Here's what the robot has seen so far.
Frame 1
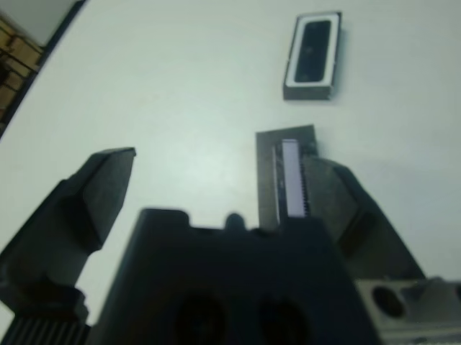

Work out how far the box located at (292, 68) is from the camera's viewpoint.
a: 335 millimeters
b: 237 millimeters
b
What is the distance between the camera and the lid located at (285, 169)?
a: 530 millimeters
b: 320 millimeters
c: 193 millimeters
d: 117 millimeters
c
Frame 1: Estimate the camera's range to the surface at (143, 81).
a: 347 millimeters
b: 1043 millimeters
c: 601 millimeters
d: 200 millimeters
a
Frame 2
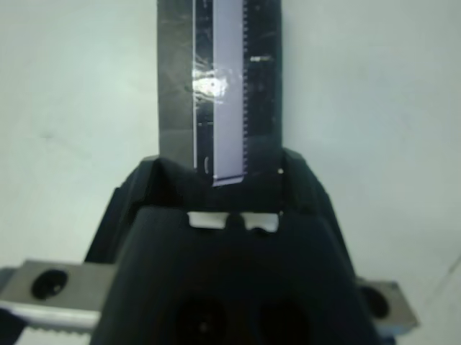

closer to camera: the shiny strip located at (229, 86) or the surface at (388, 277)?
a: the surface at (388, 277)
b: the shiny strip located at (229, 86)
b
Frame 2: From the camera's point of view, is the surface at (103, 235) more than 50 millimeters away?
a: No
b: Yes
b
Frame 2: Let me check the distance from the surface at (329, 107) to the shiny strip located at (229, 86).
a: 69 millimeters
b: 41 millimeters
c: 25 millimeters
a
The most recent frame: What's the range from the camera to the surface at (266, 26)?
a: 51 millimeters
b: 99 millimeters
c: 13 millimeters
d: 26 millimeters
b
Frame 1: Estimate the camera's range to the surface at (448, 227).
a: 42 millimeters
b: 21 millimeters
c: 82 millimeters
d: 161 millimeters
d
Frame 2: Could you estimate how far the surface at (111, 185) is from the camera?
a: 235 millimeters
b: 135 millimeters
b
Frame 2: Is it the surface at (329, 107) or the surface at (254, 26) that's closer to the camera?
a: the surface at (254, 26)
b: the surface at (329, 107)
a
